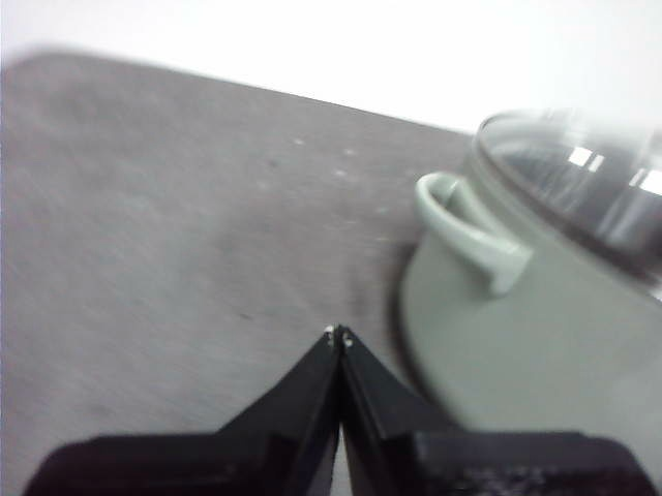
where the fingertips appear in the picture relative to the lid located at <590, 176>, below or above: below
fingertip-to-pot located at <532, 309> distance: 12 cm
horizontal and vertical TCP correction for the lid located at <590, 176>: 18 cm to the right, 0 cm up
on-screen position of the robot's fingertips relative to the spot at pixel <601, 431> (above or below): above
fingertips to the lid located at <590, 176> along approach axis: 22 cm
